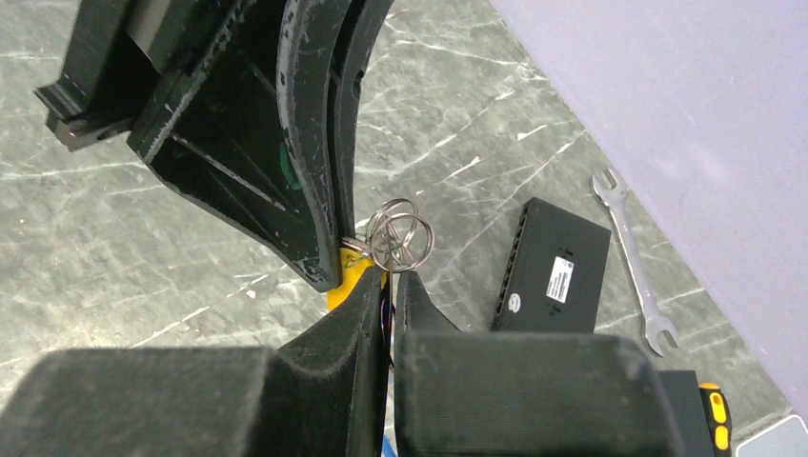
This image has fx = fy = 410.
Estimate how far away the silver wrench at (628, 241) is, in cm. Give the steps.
True size ≈ 18.8 cm
Opposite edges: (607, 181), (661, 332)
Apparent size = √((661 - 607)² + (332 - 181)²) = 160 px
Depth = focal length × true size / apparent size = 410 × 18.8 / 160 = 48.2 cm
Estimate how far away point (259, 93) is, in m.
0.123
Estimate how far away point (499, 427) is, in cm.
3.0
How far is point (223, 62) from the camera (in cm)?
10.9
